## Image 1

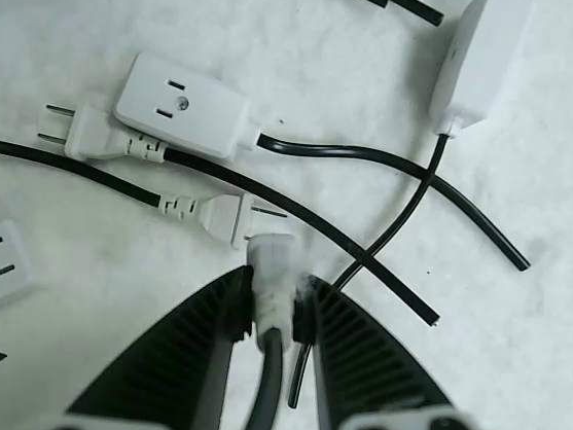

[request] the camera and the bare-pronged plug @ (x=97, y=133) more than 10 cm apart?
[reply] Yes.
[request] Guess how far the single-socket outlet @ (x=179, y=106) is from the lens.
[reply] 18.3 cm.
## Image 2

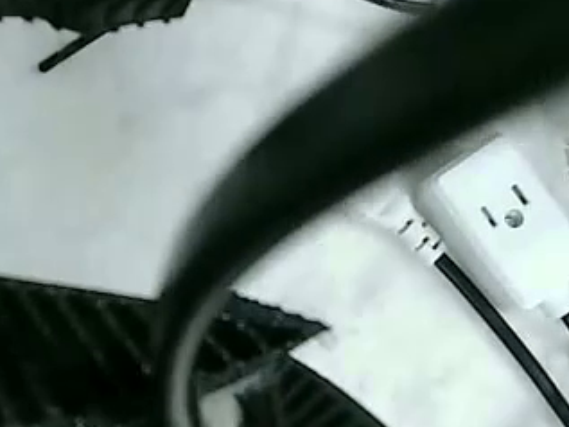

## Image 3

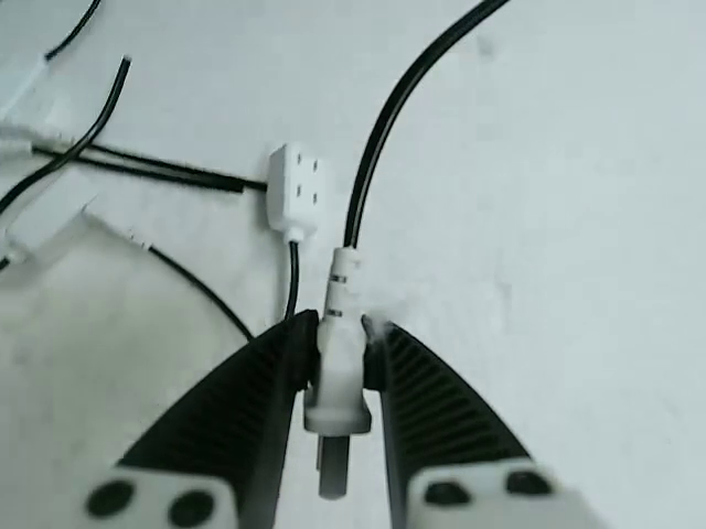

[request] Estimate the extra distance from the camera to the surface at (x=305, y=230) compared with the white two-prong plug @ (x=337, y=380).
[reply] 16.1 cm.
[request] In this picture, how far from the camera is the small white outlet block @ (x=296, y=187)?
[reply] 27.4 cm.
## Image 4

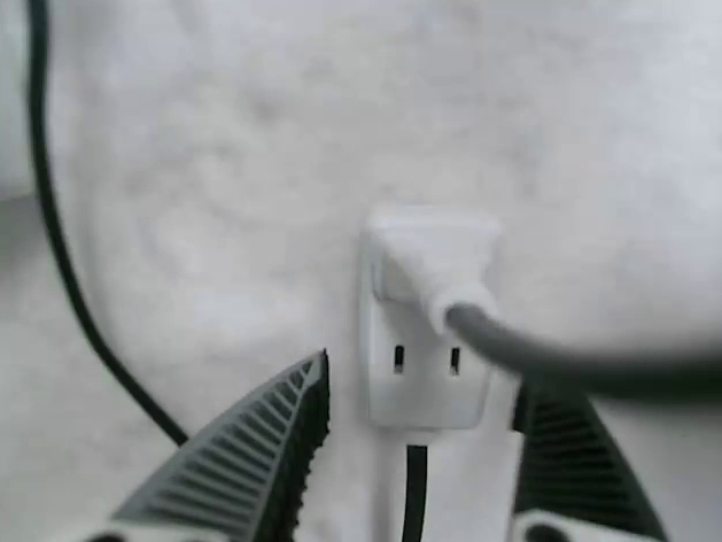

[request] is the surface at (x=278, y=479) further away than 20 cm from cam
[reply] No.
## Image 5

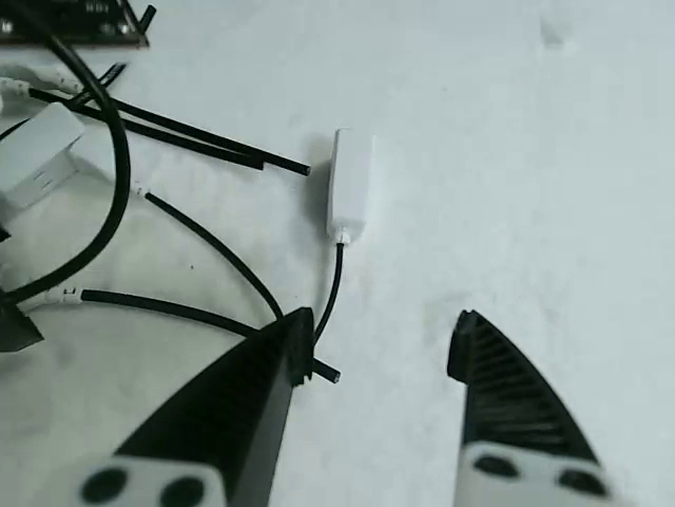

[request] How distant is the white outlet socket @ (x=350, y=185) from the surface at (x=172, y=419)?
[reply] 15.3 cm.
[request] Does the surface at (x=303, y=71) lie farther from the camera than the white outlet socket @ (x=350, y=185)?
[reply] Yes.
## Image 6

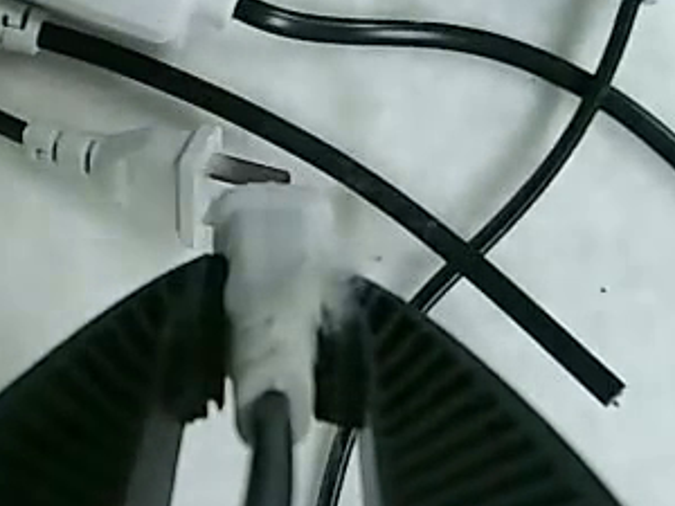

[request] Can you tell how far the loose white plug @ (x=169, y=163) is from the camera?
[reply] 18.8 cm.
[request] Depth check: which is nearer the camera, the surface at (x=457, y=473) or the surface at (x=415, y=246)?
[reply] The surface at (x=457, y=473).
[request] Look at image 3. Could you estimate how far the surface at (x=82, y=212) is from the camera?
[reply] 27.1 cm.
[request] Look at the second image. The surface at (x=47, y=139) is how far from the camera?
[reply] 25.5 cm.
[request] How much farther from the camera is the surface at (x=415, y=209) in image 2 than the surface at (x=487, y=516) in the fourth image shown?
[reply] 10.2 cm.
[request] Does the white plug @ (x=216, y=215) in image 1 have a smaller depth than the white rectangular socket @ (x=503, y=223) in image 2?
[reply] Yes.
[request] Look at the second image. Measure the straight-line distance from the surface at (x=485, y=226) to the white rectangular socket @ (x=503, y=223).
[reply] 0.6 cm.
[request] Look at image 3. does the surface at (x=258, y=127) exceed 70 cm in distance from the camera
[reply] No.
